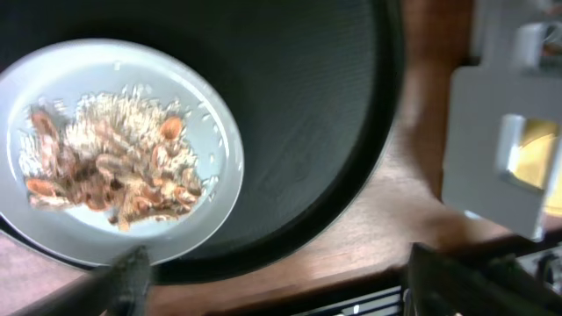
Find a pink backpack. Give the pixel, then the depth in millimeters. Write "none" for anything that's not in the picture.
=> none
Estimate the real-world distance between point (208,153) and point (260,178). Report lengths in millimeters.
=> ~56 millimeters
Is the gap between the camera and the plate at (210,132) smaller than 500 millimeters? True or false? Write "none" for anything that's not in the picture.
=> true
